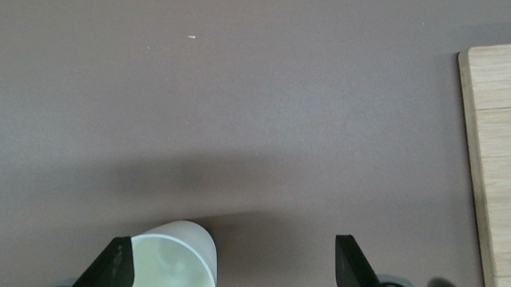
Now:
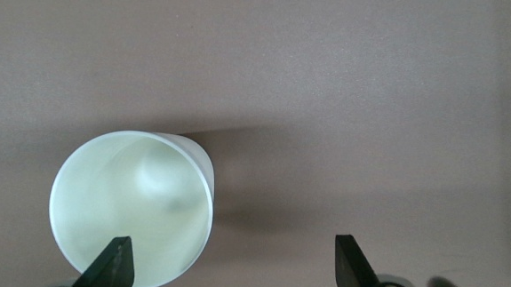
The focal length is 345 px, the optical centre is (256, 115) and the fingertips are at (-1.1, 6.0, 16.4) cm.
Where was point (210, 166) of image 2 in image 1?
[212, 248]
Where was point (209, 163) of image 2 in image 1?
[211, 245]
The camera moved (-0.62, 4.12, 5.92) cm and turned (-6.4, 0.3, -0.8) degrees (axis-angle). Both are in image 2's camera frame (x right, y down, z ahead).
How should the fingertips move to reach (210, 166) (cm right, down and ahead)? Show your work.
Same point in image 1: (212, 248)
Lens distortion: small
With the camera's turn undone = (212, 248) rotated by (6.4, -0.3, 0.8) degrees = (210, 205)
Shift in y = 205 - 166 = 39 px
Pixels from centre = 205 - 115 = 90 px
Depth = (focal length · move down - pixels from centre · move ahead) / shift = (345 · 4.12 - 90 · 5.92) / 39 = (1421.4 - 532.8) / 39 = 888.6 / 39 = 22.8 cm
Right of the camera = (x - centre x) · depth / focal length = (210 - 256) · 22.8 / 345 = -3.0 cm
Down from the camera = (y - centre y) · depth / focal length = (166 - 115) · 22.8 / 345 = 3.4 cm
From the fingertips = (right, down, depth) - fingertips = (-3.0, 3.4, 22.8) - (-1.1, 6.0, 16.4) = (-1.9, -2.6, 6.4) cm
Between the fingers? no
